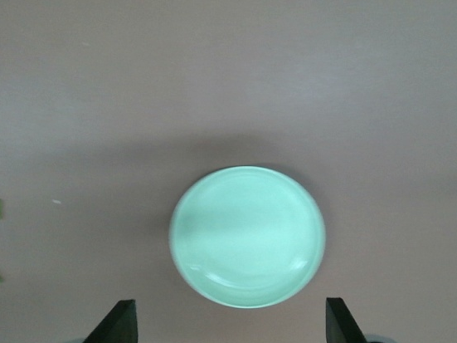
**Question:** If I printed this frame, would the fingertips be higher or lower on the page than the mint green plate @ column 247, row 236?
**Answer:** lower

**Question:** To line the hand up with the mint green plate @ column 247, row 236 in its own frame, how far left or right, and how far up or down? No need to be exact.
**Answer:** 1 centimetre to the right, then 4 centimetres down

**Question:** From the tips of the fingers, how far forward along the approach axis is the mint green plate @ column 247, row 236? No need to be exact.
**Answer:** 27 centimetres

